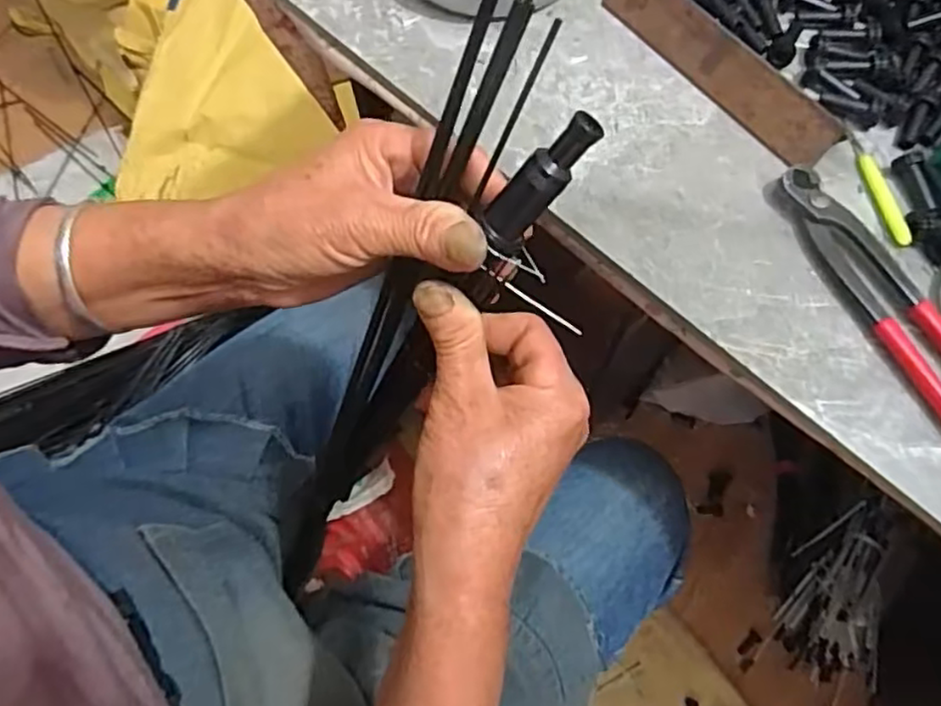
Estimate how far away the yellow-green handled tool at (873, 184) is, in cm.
41.1
